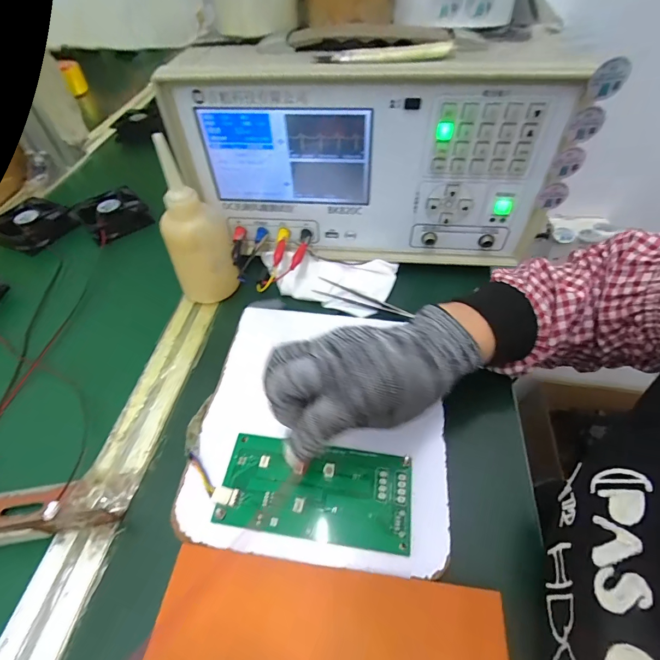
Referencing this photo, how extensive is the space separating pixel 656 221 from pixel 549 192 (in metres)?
0.341

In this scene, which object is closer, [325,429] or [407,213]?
[325,429]

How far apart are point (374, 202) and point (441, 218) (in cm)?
8.0

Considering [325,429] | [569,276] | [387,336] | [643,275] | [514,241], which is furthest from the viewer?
[514,241]

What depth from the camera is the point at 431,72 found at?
0.283 metres

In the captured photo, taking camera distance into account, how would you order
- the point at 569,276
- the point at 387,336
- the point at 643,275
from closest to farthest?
the point at 387,336, the point at 643,275, the point at 569,276

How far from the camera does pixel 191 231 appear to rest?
354 mm

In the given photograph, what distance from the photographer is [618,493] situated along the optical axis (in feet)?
0.668

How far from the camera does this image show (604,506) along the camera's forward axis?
20.5 cm

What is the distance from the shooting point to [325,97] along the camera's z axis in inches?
12.18

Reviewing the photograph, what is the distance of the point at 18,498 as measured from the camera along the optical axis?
0.947ft

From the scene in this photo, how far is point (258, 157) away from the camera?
361mm

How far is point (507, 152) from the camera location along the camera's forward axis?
0.322 m

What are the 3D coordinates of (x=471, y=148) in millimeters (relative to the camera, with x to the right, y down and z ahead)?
(123, -157, 326)

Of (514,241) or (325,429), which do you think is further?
(514,241)

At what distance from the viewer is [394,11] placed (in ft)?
1.089

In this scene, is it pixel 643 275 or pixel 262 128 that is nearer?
pixel 643 275

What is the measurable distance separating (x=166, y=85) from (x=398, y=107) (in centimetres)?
19.4

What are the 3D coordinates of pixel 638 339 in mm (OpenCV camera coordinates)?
(229, 7, 280)

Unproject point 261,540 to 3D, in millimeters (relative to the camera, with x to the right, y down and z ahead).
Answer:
(-46, 141, 253)

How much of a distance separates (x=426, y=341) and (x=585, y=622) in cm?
16.5

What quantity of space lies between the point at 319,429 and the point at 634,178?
0.552 meters

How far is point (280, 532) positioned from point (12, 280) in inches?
17.67
